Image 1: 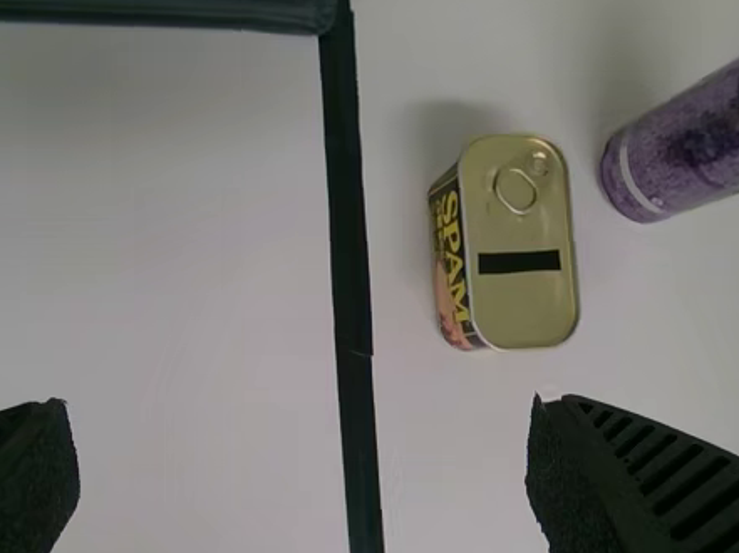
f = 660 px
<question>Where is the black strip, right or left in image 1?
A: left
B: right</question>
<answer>B</answer>
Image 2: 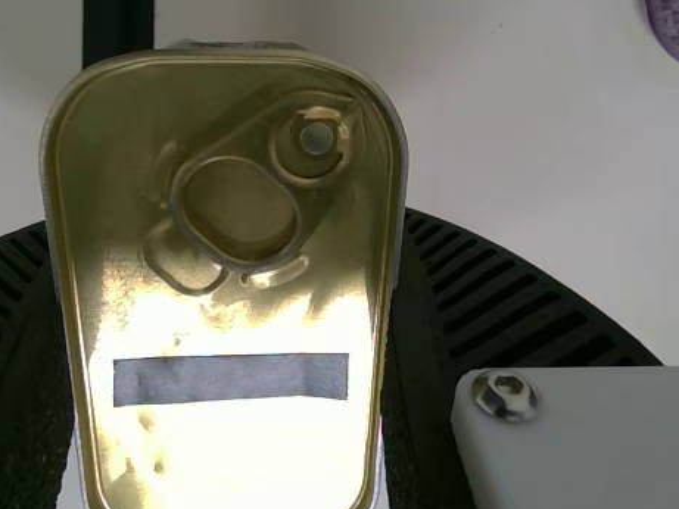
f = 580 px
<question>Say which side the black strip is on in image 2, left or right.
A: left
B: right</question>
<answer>A</answer>
